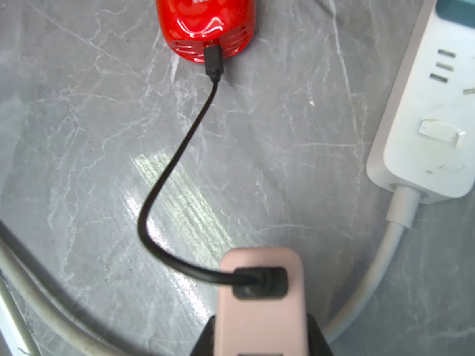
> In the image from the wrist camera, what shift lines the gripper up on the adapter at (250,316)? A rough figure will do.
Left: 3 mm; up: 22 mm
> What's the range from the camera to the adapter at (250,316)? A rough figure will do.
75 mm
